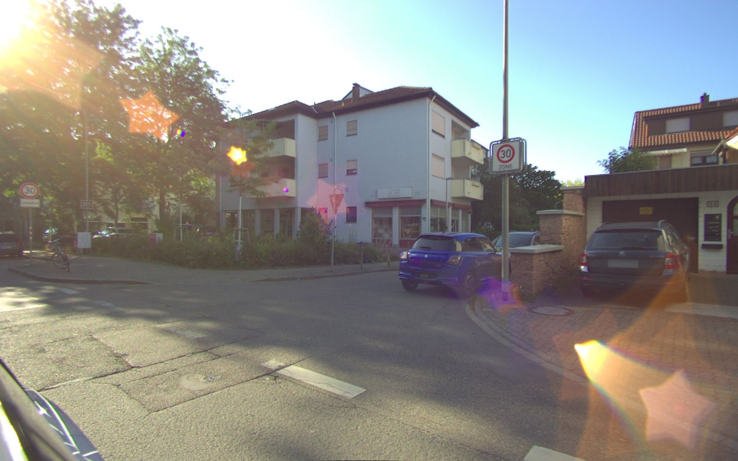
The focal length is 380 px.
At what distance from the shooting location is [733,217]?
979cm

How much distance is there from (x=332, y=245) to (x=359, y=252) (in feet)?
11.4

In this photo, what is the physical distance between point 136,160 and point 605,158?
28438mm

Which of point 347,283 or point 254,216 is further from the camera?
point 254,216

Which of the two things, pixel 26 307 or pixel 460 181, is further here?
pixel 460 181

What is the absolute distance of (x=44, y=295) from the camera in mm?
8157

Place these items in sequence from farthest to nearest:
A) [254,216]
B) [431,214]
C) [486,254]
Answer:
[254,216]
[431,214]
[486,254]

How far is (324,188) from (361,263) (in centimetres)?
1385

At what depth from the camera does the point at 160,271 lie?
12.6 meters

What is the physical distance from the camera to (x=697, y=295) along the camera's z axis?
6.94 meters

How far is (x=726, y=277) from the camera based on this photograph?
8.39 m

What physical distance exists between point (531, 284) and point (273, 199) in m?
23.3

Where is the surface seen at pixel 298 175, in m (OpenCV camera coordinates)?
(-4.61, -3.72, 27.41)

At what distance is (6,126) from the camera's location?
2213cm

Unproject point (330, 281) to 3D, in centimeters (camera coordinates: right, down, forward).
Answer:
(-92, 140, 1069)

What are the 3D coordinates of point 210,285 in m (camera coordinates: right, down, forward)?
(-3.93, 1.41, 9.84)

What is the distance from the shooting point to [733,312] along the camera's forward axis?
19.0ft

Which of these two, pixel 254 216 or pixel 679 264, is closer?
pixel 679 264

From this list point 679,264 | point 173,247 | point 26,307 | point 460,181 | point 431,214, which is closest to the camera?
point 679,264

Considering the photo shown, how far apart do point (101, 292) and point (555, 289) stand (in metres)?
10.00

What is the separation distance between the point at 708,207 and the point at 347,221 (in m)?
20.1

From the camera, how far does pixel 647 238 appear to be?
675 cm

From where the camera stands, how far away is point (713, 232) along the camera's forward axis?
982 centimetres
